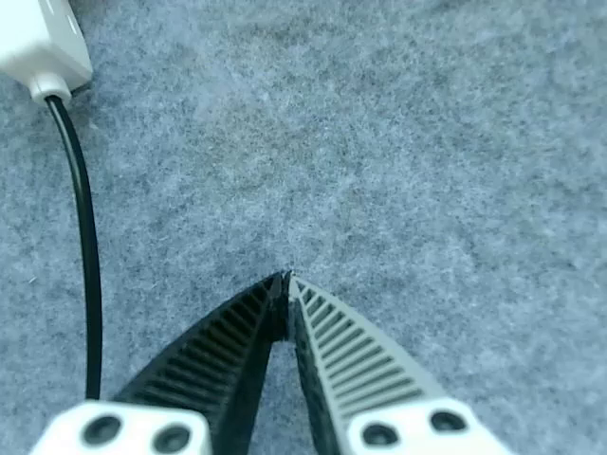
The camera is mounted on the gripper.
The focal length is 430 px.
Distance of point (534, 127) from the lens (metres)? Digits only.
0.117
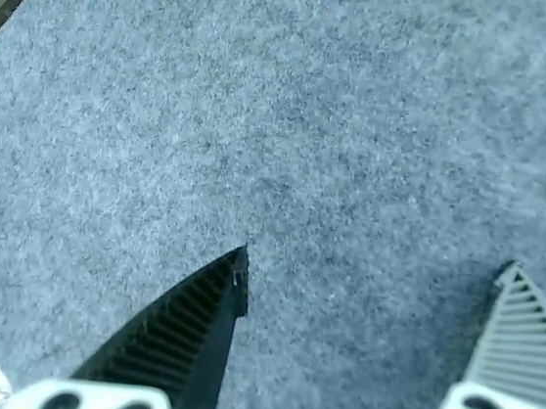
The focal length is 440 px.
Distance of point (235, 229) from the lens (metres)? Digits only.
0.150
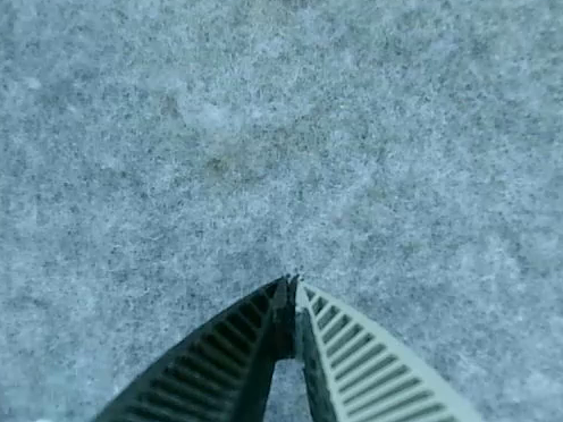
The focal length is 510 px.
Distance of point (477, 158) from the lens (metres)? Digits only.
0.119
